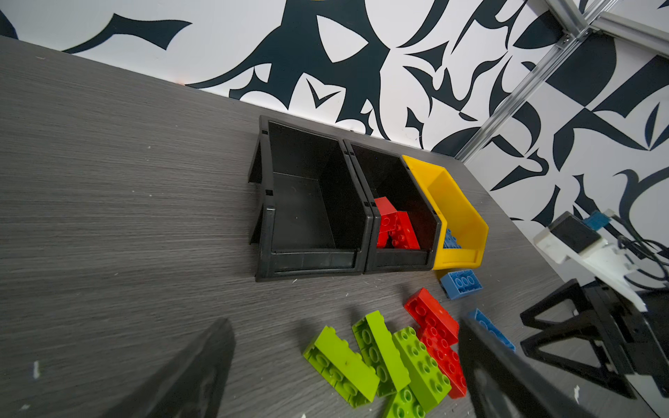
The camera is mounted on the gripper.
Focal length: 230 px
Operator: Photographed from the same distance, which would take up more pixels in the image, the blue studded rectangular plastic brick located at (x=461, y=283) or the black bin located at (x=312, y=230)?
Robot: The black bin.
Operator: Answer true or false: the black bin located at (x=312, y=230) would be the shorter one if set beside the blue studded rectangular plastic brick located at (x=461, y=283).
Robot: False.
